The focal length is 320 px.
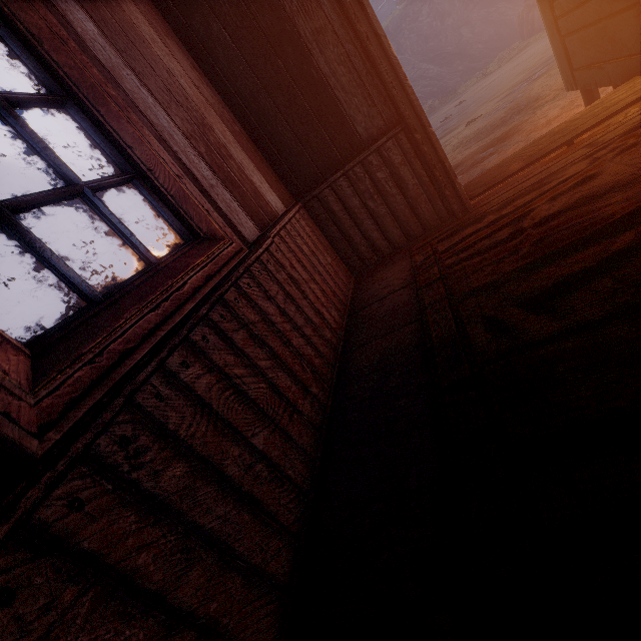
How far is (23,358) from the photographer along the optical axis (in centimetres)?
73

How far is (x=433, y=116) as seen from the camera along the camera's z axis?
20422 mm

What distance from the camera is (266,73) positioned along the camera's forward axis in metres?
2.32

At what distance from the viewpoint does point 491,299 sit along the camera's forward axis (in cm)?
150

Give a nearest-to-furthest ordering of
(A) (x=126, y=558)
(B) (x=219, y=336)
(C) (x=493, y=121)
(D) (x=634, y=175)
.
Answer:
1. (A) (x=126, y=558)
2. (B) (x=219, y=336)
3. (D) (x=634, y=175)
4. (C) (x=493, y=121)

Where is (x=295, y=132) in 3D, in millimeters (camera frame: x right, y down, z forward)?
(-191, -1458, 2488)

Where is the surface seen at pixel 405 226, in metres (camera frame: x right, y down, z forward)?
(0.71, -0.79, 2.69)

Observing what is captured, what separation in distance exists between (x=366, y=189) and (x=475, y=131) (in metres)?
8.52

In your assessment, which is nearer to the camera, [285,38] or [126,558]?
[126,558]

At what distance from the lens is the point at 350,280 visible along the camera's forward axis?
2885mm

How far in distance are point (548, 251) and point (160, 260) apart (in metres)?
1.73

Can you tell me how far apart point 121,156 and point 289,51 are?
161 cm

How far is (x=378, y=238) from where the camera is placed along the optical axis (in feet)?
9.12

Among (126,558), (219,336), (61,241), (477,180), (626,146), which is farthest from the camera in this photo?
(61,241)

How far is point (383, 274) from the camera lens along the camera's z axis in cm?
266

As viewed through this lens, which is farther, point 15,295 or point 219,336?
point 15,295

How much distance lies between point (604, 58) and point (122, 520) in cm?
426

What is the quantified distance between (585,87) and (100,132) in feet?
13.5

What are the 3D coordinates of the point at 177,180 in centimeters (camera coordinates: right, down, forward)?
(-64, -62, 143)

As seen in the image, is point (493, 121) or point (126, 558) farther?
point (493, 121)

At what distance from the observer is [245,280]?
158 centimetres

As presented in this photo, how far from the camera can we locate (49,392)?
0.71 m

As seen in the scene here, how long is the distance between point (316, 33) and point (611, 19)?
219cm
